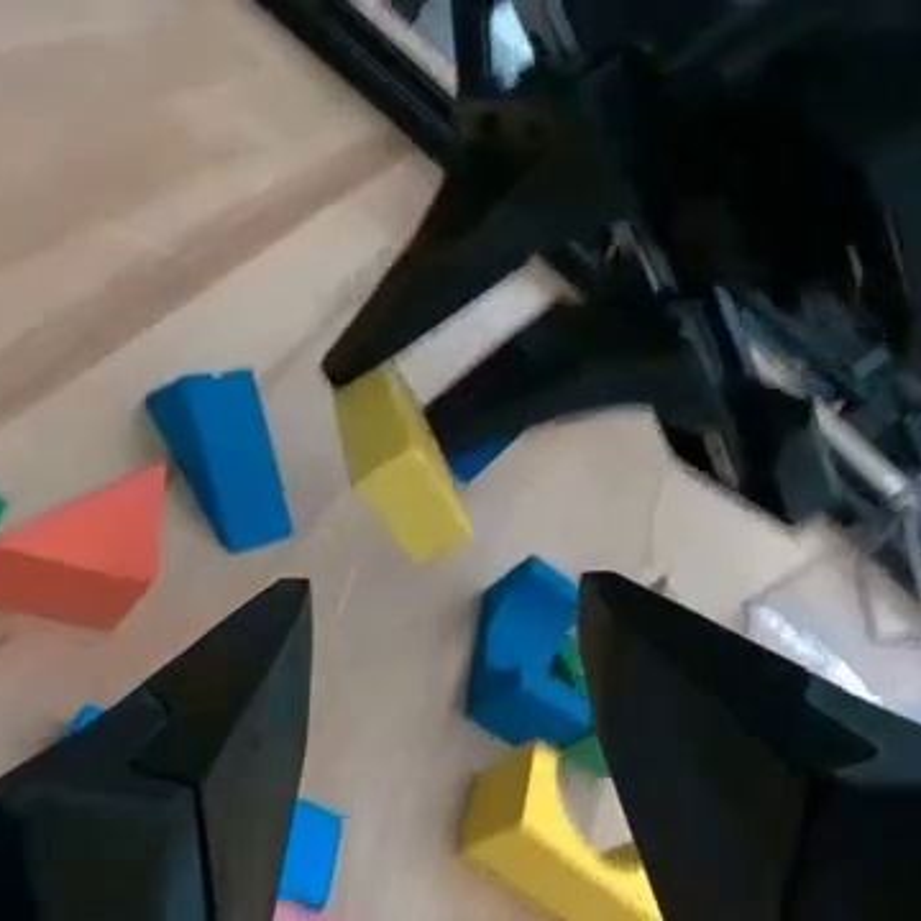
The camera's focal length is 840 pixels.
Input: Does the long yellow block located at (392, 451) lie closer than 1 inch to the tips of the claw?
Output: No.
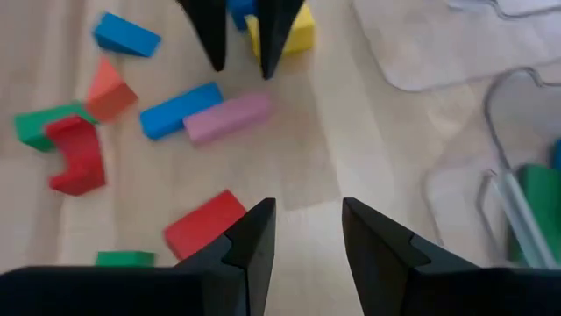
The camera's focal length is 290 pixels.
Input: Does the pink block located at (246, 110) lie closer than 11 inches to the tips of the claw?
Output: Yes.
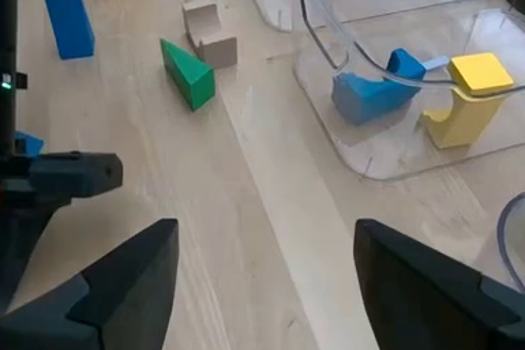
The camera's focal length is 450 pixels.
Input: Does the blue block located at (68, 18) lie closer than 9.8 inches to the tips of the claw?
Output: No.
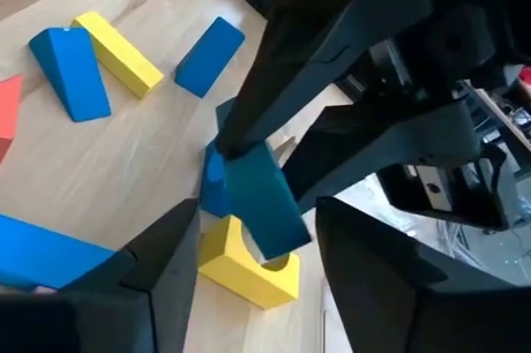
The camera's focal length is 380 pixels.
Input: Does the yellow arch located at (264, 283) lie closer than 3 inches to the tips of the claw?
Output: No.
